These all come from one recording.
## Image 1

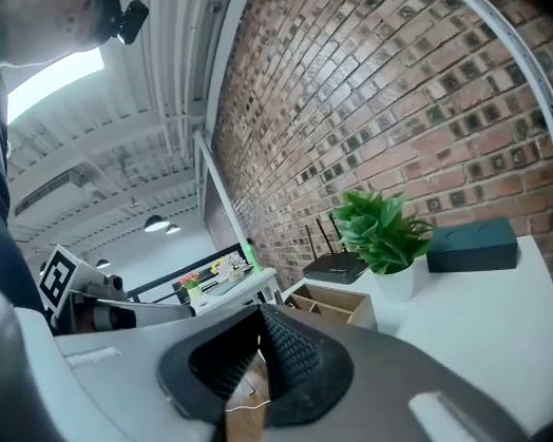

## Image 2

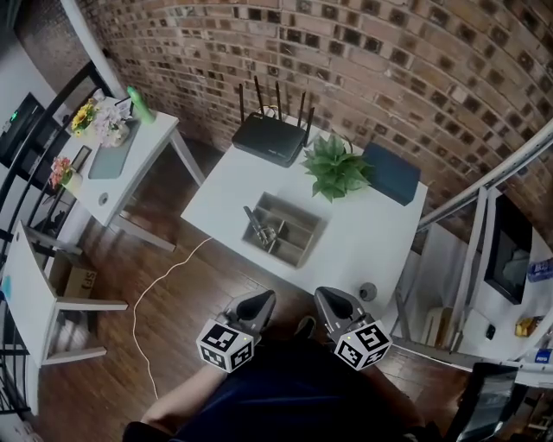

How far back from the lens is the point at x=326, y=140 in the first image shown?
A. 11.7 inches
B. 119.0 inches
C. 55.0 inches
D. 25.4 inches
D
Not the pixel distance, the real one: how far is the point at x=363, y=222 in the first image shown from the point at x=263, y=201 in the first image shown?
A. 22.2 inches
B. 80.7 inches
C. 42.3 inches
C
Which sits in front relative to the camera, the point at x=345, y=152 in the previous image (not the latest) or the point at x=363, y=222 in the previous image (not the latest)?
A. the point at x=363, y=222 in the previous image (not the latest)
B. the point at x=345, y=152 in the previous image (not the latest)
A
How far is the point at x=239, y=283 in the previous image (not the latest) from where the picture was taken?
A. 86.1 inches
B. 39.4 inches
B
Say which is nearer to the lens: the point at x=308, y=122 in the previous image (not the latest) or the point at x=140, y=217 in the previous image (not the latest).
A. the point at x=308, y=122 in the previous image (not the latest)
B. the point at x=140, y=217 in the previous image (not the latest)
A
